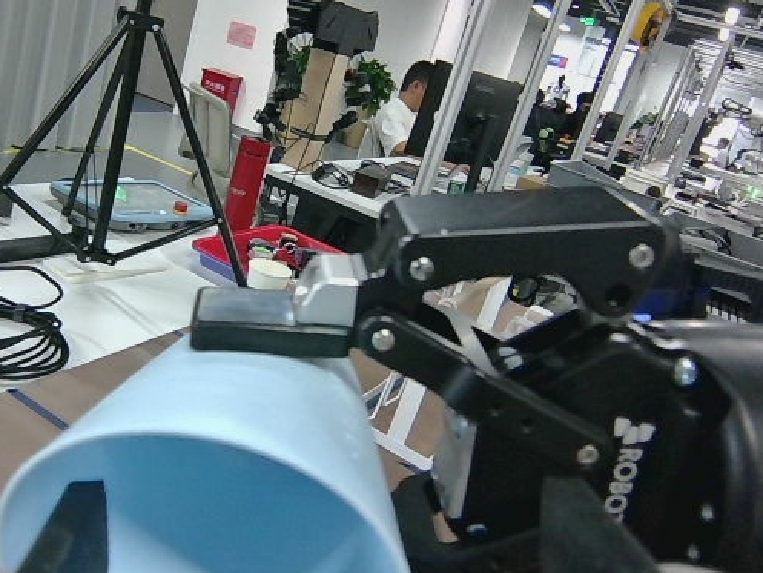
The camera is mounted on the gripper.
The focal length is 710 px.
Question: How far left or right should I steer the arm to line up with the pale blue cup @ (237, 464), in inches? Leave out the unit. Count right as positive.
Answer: -1

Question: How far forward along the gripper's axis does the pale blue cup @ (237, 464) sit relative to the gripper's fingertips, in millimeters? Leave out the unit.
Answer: 20

